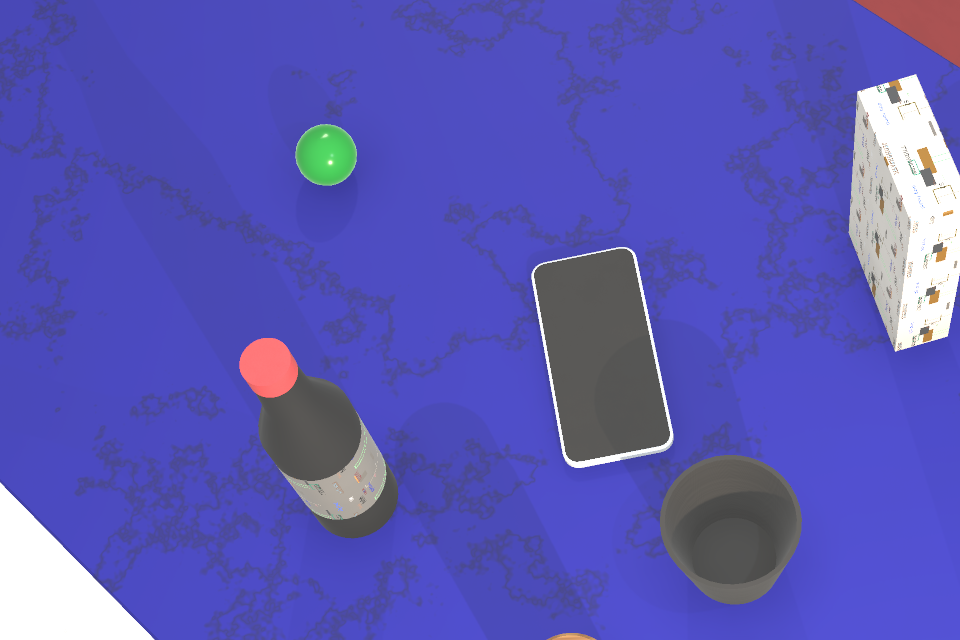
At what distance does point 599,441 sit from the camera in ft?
3.885

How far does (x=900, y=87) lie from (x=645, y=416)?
0.280 meters

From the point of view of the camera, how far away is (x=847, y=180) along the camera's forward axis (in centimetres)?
124.6

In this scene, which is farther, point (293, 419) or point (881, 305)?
point (881, 305)

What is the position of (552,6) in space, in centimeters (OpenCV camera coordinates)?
(5.6, -24.0, 134.9)

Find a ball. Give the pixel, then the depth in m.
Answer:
(326, 154), 1.276 m

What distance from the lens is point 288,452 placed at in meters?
1.060

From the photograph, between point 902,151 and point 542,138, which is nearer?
point 902,151

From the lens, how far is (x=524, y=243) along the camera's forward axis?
126.6cm

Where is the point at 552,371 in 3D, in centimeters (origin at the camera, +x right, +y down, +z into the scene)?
(5.0, 3.5, 121.1)

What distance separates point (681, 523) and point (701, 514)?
0.082 ft

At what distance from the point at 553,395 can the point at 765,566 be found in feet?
0.608

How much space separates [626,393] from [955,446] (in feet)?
0.718

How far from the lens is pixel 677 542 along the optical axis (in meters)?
1.106

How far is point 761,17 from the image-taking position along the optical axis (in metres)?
1.315

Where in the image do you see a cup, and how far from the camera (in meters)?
[731, 526], 1.149 meters

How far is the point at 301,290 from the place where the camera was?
127.9 centimetres

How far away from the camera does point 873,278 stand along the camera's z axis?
3.890 feet

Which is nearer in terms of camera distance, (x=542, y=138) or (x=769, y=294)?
(x=769, y=294)
